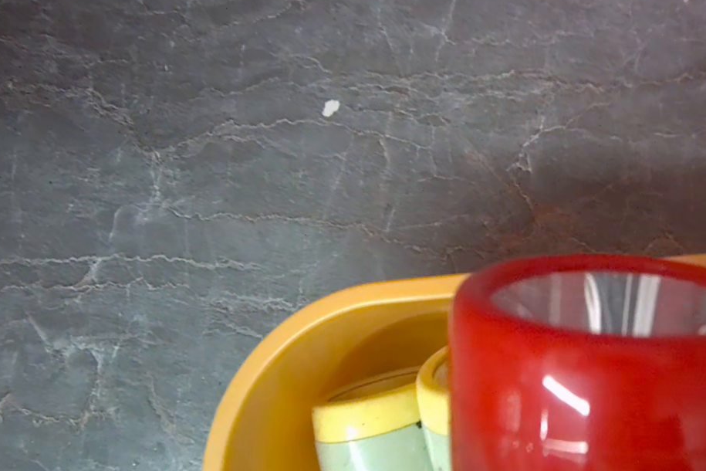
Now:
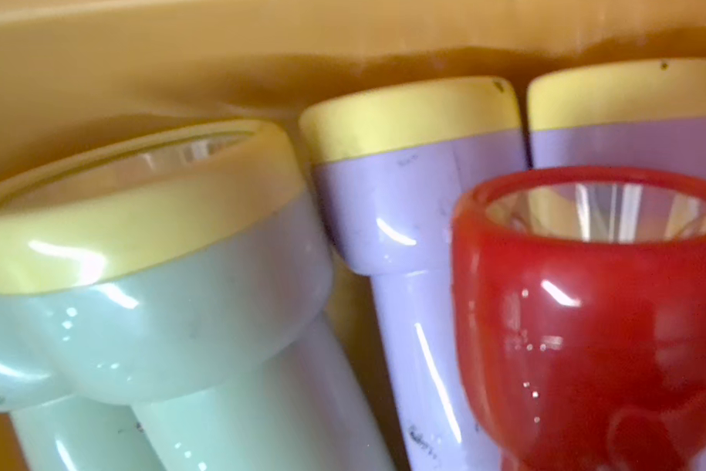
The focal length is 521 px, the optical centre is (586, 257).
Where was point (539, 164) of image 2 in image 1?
out of view
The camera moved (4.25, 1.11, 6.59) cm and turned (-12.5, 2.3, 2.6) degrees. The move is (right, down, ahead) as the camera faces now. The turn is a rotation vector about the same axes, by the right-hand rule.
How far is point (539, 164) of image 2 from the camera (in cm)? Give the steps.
Same point in image 1: out of view, so can't triangulate
Depth by eye ~ 10.7 cm
